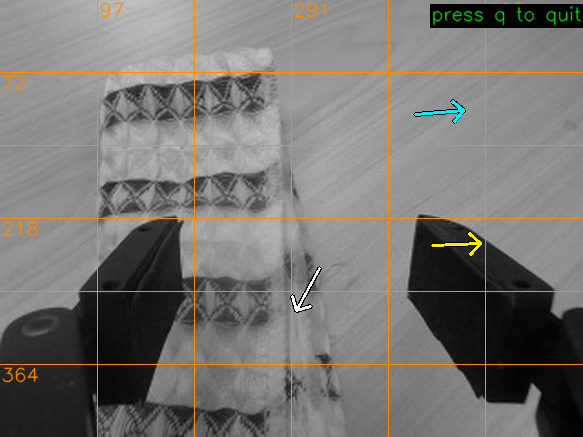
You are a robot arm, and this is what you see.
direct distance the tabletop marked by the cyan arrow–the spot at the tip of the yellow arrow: 13.6 centimetres.
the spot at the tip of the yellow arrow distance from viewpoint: 8.4 centimetres.
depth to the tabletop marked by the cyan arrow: 19.9 centimetres.
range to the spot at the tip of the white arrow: 12.6 centimetres.
